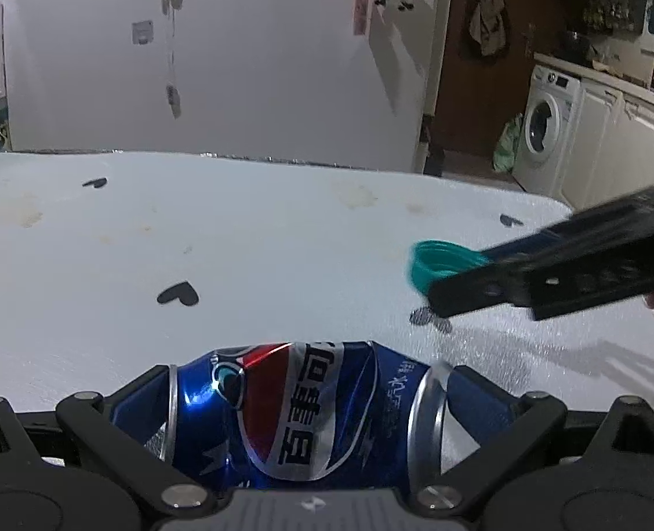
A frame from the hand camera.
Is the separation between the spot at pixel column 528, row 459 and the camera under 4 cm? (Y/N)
N
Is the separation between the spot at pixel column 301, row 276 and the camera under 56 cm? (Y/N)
Y
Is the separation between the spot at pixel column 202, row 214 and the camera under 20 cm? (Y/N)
N
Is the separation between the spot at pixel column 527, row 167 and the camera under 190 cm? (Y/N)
N
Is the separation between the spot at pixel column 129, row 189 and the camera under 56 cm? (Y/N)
Y
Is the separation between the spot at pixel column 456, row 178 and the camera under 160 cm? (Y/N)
N
